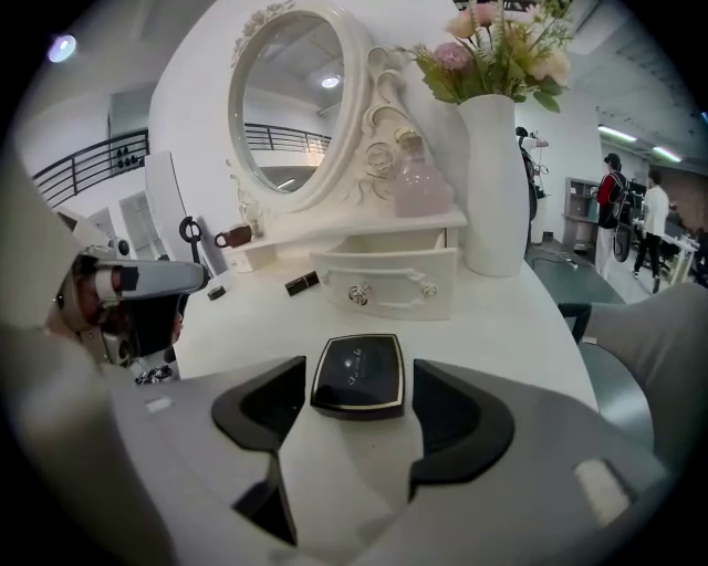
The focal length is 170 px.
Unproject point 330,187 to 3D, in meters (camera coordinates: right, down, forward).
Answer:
(-0.064, -0.205, 0.347)

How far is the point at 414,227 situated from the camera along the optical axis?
0.190 metres

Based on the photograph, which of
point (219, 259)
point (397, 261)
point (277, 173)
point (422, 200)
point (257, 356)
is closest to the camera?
point (397, 261)

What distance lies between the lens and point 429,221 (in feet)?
0.600

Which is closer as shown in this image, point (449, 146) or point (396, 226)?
point (396, 226)

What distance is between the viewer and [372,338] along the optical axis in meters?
0.138

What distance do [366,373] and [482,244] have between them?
0.222 m

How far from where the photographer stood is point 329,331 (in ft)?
0.620

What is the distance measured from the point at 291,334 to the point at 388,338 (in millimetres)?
127

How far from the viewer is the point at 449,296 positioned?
0.143 metres

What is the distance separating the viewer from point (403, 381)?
0.101 m

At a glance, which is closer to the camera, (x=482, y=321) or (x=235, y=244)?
(x=482, y=321)

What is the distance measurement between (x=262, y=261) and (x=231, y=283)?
4.93 inches

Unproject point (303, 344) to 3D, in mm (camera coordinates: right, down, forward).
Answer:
(-62, 76, 177)

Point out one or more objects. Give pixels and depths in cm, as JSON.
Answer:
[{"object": "pink perfume bottle", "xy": [418, 184], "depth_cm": 19.0}, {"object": "compact", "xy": [358, 373], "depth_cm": 11.1}]

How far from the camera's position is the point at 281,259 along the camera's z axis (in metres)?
0.541

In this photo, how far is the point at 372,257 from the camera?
0.502 feet

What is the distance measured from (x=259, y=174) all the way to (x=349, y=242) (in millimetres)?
484
